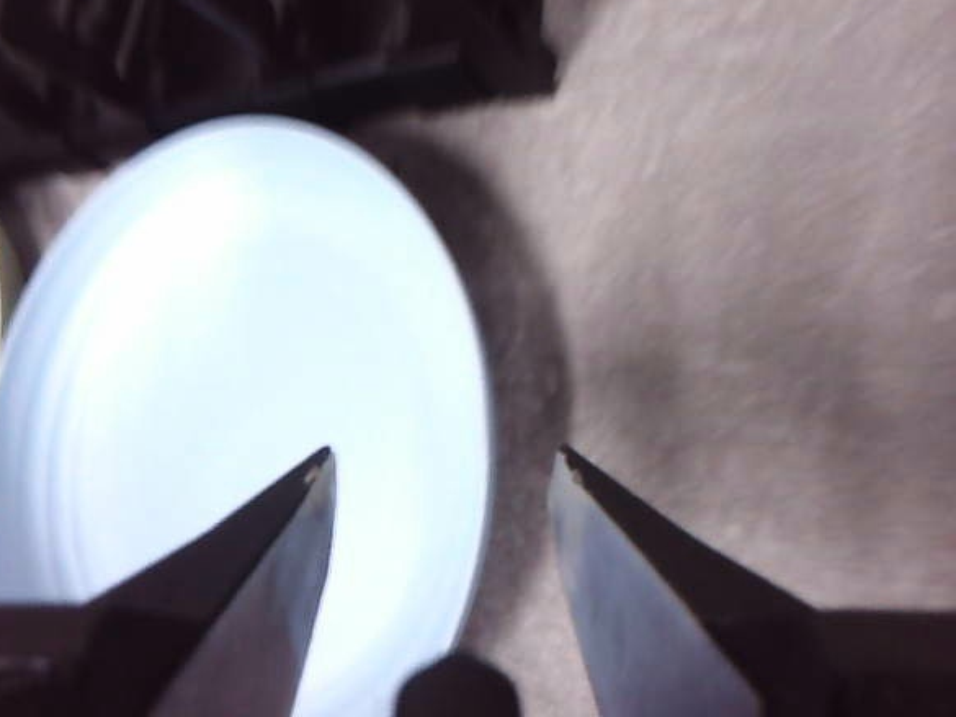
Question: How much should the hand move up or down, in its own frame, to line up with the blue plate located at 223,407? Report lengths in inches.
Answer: Move 1.7 inches down.

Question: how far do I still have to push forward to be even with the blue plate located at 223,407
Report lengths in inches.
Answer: 4.1 inches ahead.

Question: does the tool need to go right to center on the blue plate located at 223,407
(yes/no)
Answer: No.

